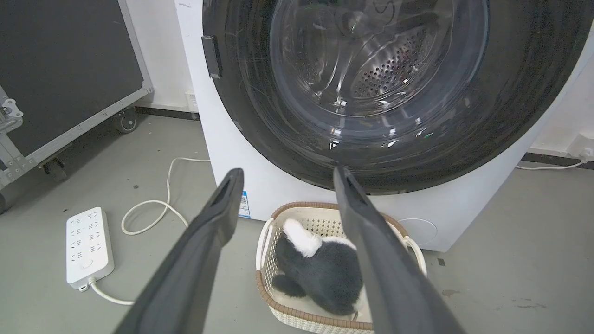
- the point at <521, 276> depth (from camera) (cm): 55
- camera distance the point at <325, 114> minus the point at <445, 92> (cm): 8
- the point at <397, 120> depth estimate (cm): 41
